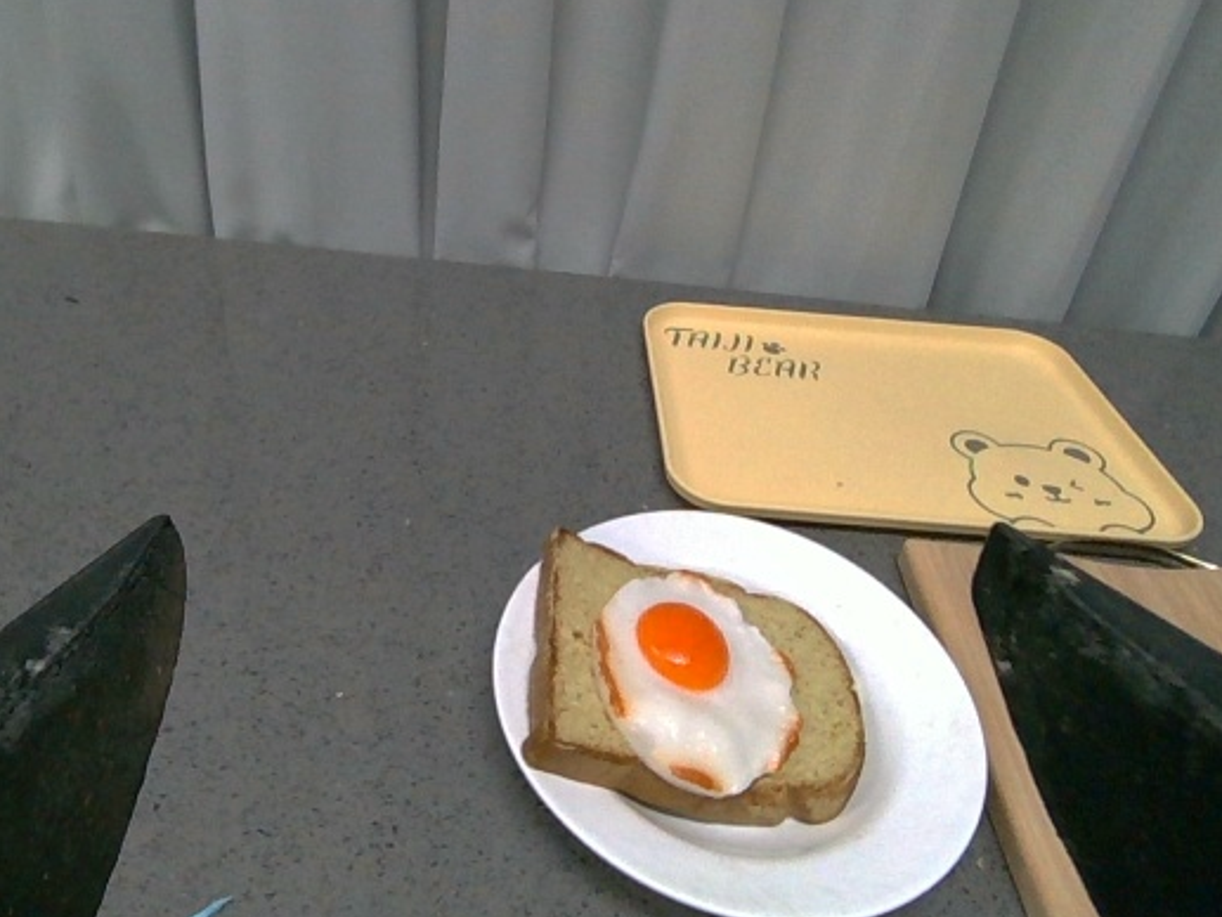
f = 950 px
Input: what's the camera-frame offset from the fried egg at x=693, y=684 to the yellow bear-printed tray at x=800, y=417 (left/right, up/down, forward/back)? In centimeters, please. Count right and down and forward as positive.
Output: 12.6, -9.2, 25.6
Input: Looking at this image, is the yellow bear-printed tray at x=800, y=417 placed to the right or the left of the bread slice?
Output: right
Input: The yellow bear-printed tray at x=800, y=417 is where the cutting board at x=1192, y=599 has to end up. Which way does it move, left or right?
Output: left
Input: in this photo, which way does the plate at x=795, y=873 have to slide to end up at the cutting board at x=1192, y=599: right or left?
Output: right
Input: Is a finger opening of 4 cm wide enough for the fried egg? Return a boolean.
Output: false
